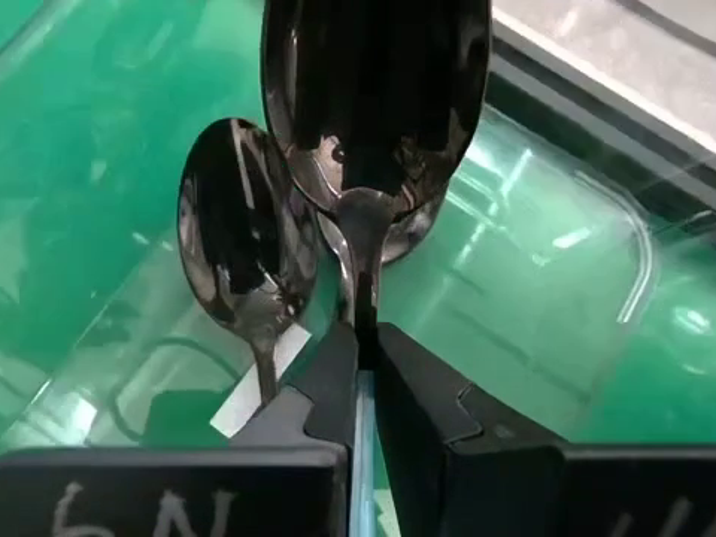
Determine whether the point at (461, 211) or the dark spoon located at (373, 103) is closer to the camera. Return JSON. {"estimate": "dark spoon located at (373, 103)"}
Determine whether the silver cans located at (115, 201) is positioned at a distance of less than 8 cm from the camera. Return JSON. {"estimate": null}
Estimate the distance that separates the point at (263, 322) and the point at (3, 255). (Unit: cm) Return JSON. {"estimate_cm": 9.4}
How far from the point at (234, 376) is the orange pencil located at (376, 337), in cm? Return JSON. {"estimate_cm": null}
need distance the point at (639, 387) to the point at (239, 234)
(Unit: cm) Return JSON. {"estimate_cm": 14.0}
